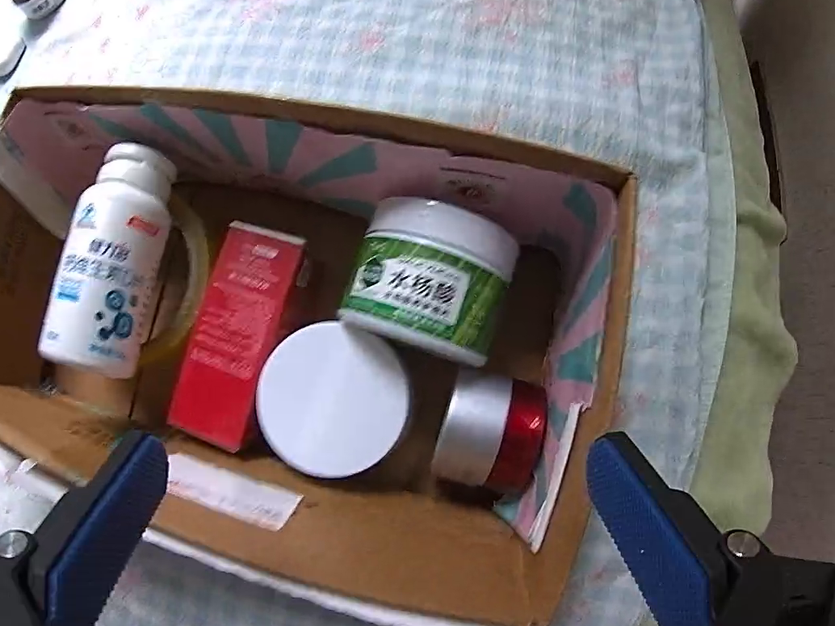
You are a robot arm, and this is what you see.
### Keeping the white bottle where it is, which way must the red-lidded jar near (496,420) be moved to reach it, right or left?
Left

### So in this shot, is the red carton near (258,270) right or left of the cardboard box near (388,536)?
Left

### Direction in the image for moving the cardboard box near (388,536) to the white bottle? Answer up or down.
Up

